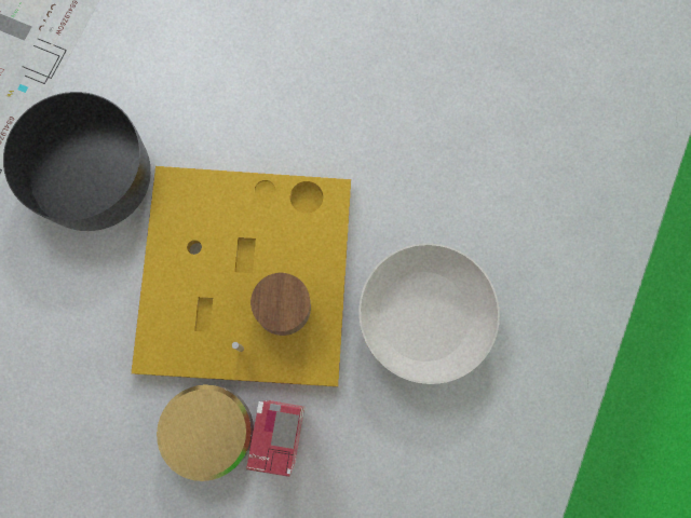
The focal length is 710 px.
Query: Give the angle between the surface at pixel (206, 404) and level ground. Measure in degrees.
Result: 0 deg.
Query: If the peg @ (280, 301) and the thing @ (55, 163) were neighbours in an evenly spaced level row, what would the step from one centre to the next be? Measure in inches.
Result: 9 in.
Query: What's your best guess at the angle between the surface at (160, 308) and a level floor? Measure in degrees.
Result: 0 deg.
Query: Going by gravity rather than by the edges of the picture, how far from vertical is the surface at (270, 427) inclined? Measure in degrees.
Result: 90 deg.
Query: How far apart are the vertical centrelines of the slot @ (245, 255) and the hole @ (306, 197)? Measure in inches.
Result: 3 in.
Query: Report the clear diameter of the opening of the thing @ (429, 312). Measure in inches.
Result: 5 in.
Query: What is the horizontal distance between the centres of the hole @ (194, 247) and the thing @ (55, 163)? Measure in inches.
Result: 5 in.
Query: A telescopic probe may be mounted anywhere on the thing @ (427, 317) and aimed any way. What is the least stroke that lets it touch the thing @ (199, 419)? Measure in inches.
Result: 5 in.
